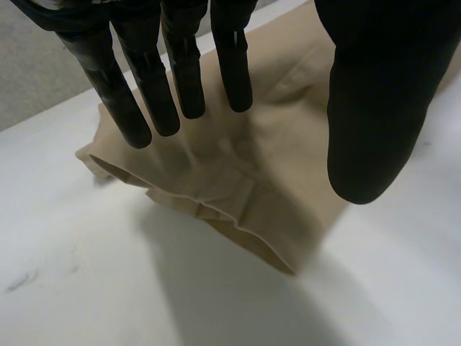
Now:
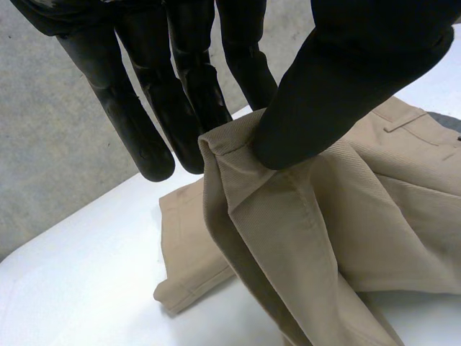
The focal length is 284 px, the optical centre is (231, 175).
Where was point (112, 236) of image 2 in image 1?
[50, 137]
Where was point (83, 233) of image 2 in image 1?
[27, 135]
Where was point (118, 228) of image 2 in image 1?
[60, 130]
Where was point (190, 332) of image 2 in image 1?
[82, 211]
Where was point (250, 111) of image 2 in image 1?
hidden
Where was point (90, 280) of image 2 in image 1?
[16, 171]
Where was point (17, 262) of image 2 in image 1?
out of view
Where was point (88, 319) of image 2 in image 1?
[0, 202]
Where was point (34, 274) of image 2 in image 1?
out of view
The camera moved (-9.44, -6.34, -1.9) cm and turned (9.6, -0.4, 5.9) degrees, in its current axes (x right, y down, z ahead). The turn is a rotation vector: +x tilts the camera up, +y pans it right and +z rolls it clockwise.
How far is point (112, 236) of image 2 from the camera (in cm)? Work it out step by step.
Match in image 1: (50, 137)
Lens distortion: small
Without the rotation = (50, 137) rotated by (-9.6, 0.4, -5.9) degrees = (53, 203)
Shift in x = 53 - 112 = -59 px
Pixels from centre = 53 - 231 = -178 px
Depth = (focal length · move right - pixels from centre · move ahead) / shift = (284 · (-9.44) - (-178) · (-1.9)) / (-59) = (-2680.96 - 338.2) / (-59) = -3019.16 / (-59) = 51.2 cm
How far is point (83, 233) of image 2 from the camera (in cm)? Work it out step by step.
Match in image 1: (27, 135)
Lens distortion: small
Without the rotation = (27, 135) rotated by (-9.6, 0.4, -5.9) degrees = (30, 204)
Shift in x = 30 - 83 = -53 px
Pixels from centre = 30 - 231 = -201 px
Depth = (focal length · move right - pixels from centre · move ahead) / shift = (284 · (-9.44) - (-201) · (-1.9)) / (-53) = (-2680.96 - 381.9) / (-53) = -3062.86 / (-53) = 57.8 cm
